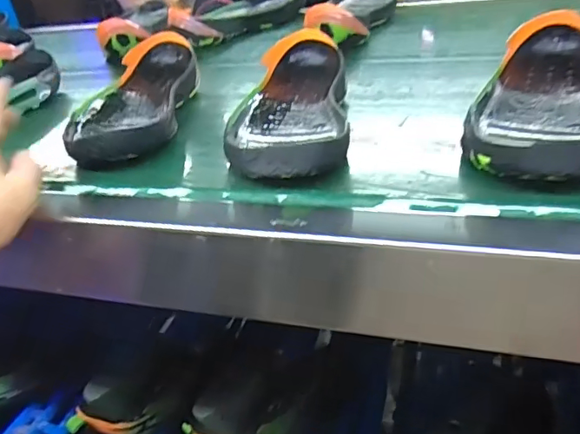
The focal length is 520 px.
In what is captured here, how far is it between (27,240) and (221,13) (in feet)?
1.672

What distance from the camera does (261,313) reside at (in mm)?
841

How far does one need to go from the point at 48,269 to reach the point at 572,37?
840 mm

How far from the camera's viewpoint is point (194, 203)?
493 millimetres

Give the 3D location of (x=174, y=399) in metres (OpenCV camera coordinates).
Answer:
(-0.158, 0.252, 0.714)

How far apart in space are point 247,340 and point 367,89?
33.1cm

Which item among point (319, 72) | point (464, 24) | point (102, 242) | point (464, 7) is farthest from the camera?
point (102, 242)

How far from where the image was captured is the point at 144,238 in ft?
3.299

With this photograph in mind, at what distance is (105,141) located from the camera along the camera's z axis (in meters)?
0.426

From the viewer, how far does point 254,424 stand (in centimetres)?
61.7

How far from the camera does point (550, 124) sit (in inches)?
15.50

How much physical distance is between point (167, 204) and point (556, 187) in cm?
32.8

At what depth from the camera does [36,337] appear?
77.4 centimetres

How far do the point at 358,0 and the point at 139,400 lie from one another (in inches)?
27.25

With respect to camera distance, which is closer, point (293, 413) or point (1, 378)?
point (293, 413)

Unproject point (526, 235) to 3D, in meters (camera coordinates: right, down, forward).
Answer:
(0.168, 0.013, 0.368)

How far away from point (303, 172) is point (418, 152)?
11.5 centimetres

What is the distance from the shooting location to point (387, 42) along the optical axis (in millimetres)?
711

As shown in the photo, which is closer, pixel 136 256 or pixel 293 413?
pixel 293 413

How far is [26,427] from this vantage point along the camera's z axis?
2.449ft

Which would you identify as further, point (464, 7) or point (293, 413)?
point (464, 7)

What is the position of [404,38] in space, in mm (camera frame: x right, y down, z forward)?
(159, -248, 719)

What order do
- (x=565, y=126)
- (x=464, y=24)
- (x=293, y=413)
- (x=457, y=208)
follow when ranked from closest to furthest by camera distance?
(x=457, y=208), (x=565, y=126), (x=293, y=413), (x=464, y=24)
